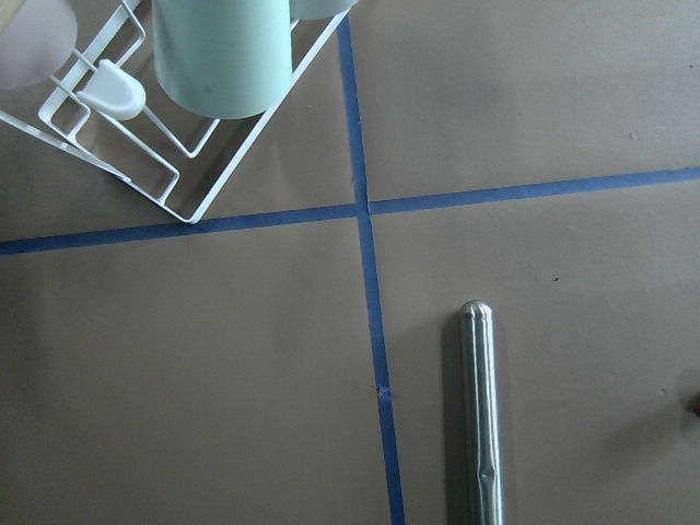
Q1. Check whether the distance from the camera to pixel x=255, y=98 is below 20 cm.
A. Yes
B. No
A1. B

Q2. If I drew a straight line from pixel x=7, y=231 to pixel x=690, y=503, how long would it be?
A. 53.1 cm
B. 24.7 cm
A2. A

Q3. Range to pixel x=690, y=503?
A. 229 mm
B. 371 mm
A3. B

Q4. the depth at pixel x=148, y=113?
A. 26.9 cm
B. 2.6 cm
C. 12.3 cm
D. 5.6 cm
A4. A

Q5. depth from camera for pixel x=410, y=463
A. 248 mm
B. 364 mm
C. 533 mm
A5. B

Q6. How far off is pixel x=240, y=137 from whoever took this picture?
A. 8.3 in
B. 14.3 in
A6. B

